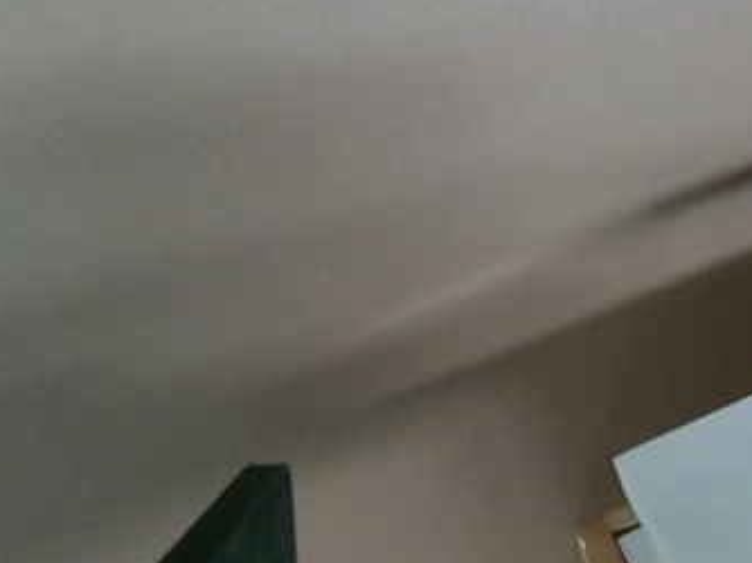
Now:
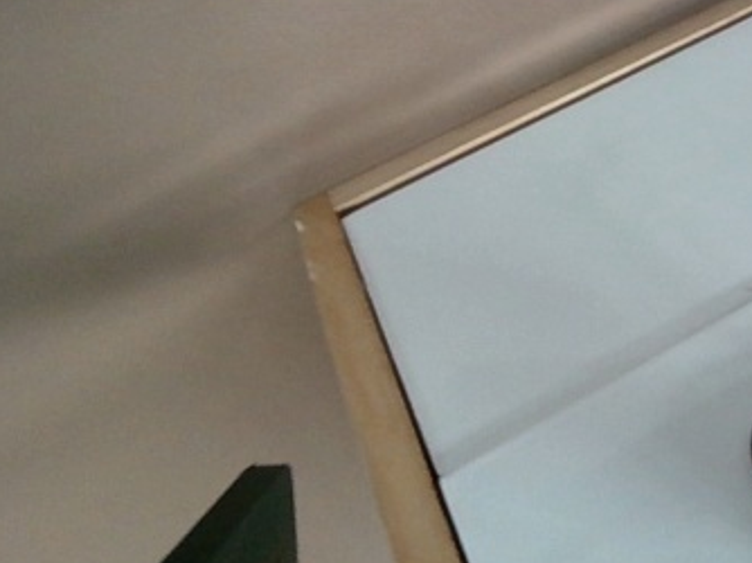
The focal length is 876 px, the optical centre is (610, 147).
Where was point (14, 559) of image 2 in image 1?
out of view
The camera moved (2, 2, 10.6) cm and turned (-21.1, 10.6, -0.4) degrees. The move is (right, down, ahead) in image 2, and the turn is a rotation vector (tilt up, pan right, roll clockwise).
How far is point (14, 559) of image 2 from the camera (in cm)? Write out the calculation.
Match in image 1: out of view, so can't triangulate
Depth by eye ≈ 28.0 cm
